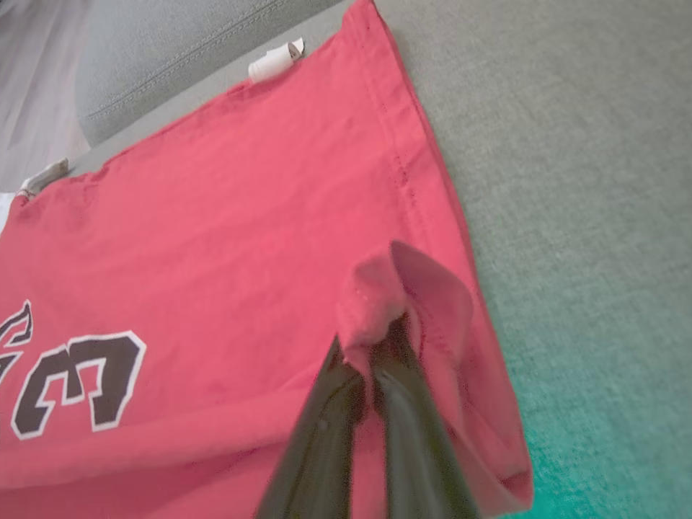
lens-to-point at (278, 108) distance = 195mm
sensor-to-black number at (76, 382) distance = 163mm
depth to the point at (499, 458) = 91mm
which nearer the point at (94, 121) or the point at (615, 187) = The point at (615, 187)
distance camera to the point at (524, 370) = 102mm
